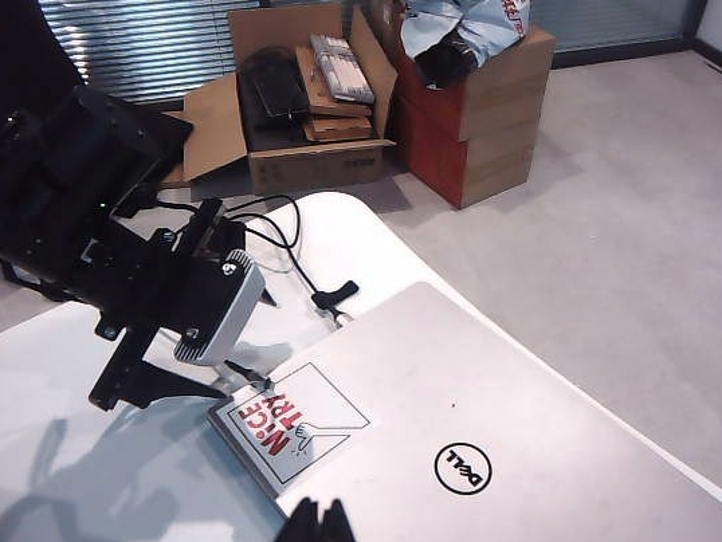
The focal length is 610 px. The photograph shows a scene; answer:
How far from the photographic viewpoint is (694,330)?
1452mm

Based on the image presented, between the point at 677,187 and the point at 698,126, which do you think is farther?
the point at 698,126

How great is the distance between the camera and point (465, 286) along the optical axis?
1583mm

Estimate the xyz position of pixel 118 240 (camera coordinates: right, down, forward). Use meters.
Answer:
(-0.159, -0.020, 0.409)

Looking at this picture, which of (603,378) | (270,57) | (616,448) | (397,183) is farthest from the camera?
(270,57)

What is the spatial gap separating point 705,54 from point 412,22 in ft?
5.74

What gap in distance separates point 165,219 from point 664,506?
5.306ft

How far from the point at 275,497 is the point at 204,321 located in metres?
0.13

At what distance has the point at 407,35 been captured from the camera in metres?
1.54

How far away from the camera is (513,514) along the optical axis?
39.7 cm

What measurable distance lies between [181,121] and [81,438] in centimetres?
169.6

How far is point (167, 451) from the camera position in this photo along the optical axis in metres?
0.46

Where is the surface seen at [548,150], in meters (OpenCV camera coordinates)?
(0.638, -0.409, 2.076)

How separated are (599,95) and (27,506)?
241.5 cm

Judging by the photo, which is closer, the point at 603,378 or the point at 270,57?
the point at 603,378

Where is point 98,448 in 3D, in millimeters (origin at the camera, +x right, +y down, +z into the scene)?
(-196, 133, 461)

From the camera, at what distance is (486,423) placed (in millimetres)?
449

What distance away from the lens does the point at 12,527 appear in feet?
1.37

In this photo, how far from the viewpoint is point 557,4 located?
2402 mm

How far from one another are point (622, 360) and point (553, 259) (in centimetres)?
36.7

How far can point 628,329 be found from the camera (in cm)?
146.1

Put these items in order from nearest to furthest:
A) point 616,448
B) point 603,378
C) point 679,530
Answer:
point 679,530 < point 616,448 < point 603,378
